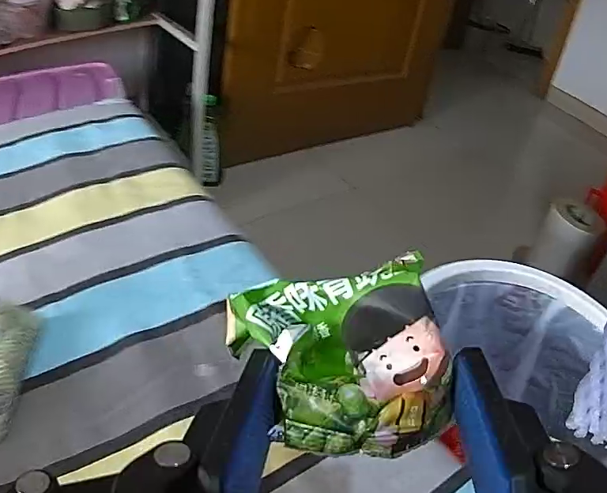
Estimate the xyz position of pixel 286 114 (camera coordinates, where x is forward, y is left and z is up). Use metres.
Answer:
(1.335, 0.052, 0.368)

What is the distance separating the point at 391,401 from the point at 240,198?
3.774 ft

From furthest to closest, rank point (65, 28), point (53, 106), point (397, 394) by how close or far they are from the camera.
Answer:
1. point (65, 28)
2. point (53, 106)
3. point (397, 394)

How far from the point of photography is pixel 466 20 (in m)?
2.714

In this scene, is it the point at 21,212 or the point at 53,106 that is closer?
the point at 21,212

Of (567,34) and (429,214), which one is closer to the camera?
(429,214)

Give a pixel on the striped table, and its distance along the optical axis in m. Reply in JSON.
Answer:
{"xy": [71, 198], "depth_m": 0.334}

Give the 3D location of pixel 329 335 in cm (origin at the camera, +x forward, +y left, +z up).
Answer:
(11.5, -0.6, -2.1)

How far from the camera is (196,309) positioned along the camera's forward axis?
0.275m

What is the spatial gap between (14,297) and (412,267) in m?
0.246

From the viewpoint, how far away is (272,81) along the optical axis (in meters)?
1.236

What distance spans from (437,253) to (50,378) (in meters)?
1.058

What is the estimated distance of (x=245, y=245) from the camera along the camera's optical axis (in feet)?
1.066

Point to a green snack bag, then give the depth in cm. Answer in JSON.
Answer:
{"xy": [356, 364], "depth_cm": 11.0}

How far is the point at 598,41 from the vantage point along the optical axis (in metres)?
1.981

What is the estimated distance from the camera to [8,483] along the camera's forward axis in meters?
0.175

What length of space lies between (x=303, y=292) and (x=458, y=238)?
3.880ft

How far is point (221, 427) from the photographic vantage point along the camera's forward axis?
0.274 feet

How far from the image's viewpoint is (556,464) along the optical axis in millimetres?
65
